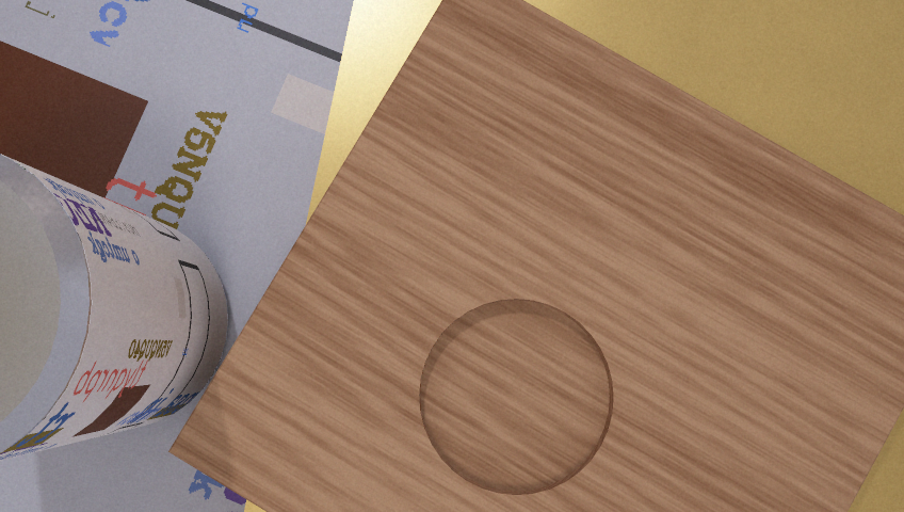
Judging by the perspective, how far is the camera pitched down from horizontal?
About 84°

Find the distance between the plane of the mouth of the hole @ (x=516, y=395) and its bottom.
About 0.7 cm

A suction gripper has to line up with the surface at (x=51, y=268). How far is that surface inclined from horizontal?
About 2°

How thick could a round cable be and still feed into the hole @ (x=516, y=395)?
About 5.4 cm

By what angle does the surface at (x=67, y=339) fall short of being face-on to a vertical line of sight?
About 45°

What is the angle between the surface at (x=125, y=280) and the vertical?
About 0°

